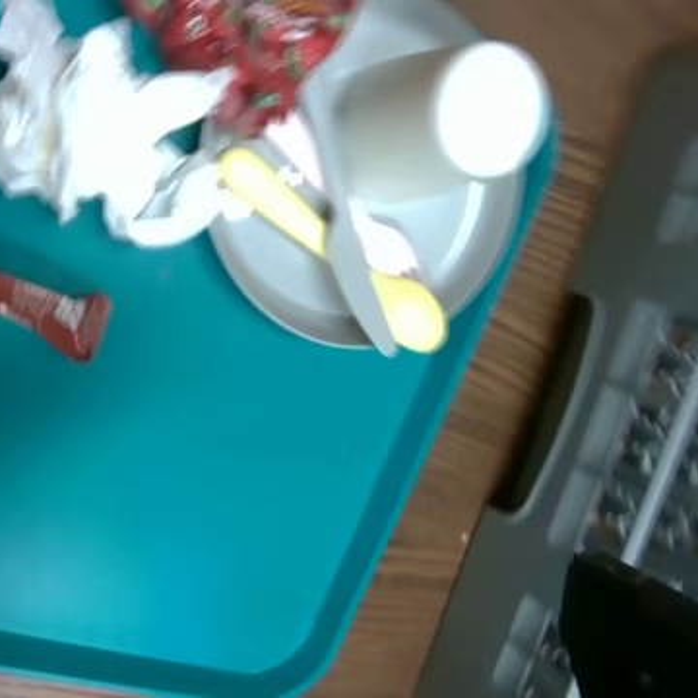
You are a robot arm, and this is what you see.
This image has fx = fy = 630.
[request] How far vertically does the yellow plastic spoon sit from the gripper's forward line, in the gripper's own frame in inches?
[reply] up 0.5 inches
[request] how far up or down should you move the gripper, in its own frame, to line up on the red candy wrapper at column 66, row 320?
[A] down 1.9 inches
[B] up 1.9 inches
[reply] A
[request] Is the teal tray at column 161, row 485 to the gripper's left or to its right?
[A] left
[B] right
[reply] A
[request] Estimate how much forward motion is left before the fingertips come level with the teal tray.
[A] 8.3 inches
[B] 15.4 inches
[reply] A
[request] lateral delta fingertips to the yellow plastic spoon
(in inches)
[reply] left 0.3 inches
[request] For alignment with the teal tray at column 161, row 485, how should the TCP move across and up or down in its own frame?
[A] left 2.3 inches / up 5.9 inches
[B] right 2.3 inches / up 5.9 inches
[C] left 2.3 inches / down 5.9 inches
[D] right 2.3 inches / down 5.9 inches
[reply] C
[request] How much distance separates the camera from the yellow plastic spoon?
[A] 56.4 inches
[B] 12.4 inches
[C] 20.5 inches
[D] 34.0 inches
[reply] B
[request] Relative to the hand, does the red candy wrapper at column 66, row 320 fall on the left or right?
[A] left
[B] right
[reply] A
